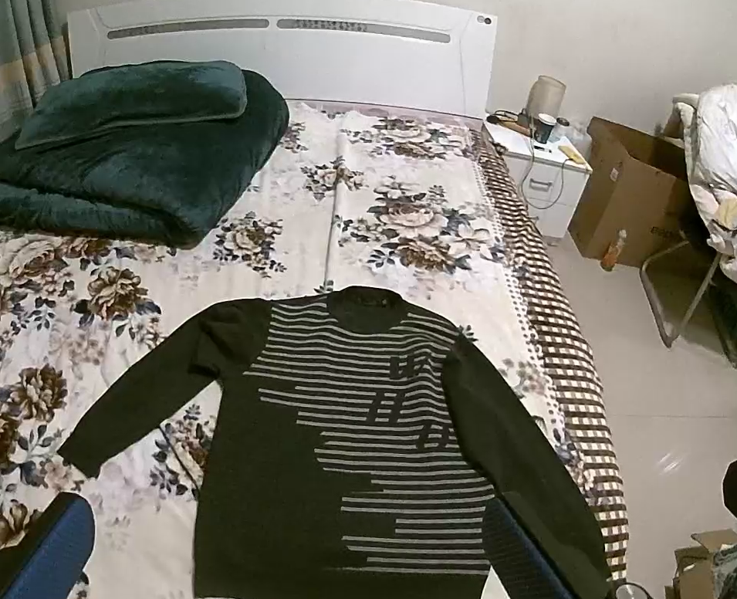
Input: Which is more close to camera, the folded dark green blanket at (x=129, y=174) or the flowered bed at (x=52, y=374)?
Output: The flowered bed
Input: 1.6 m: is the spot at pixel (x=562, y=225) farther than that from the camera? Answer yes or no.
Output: Yes
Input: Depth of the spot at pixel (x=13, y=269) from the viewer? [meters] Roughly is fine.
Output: 0.95 m
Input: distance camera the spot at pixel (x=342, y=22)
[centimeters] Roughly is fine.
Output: 174 cm
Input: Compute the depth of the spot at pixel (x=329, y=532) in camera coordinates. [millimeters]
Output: 679 mm
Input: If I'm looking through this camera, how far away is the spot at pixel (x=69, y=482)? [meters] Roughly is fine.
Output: 0.63 m
